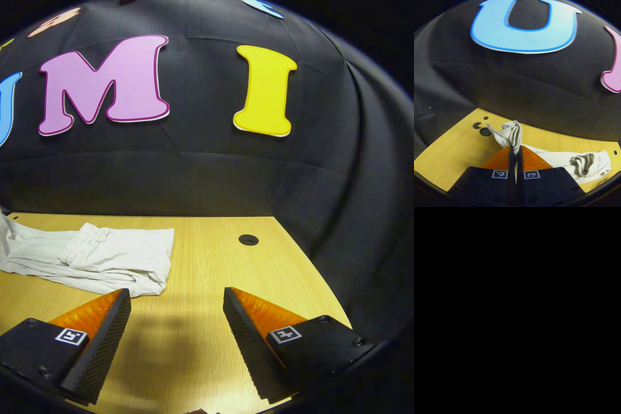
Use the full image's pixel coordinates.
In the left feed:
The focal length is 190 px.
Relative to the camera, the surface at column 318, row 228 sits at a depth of 54.8 centimeters.
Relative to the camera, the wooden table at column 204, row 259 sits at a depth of 40.0 centimeters.
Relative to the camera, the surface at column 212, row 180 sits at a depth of 50.1 centimeters.
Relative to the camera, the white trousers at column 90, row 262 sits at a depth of 29.0 centimeters.
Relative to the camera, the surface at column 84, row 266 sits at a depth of 28.0 centimeters.
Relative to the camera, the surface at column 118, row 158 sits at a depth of 42.5 centimeters.
